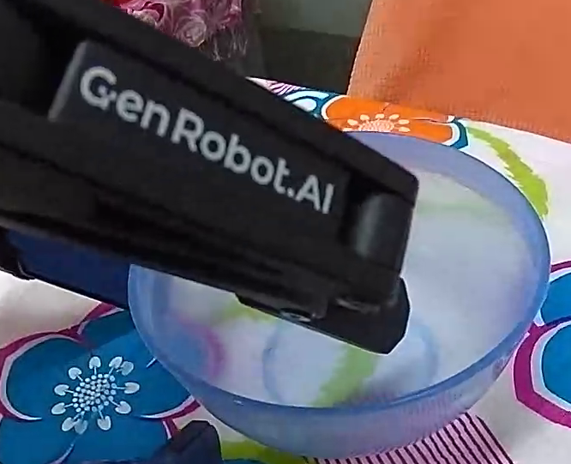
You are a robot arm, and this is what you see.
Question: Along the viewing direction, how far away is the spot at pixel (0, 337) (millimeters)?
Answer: around 227mm

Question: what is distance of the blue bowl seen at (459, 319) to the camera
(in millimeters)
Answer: around 191mm

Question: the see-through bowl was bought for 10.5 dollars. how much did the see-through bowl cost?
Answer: the see-through bowl cost 10.5 dollars.

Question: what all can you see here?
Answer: a clear bluish bowl, a floral cloth, a black gripper, orange fabric, pink flowers

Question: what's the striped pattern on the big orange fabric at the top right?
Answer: it's not striped, it's plain orange

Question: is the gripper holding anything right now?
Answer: nothing that i can see

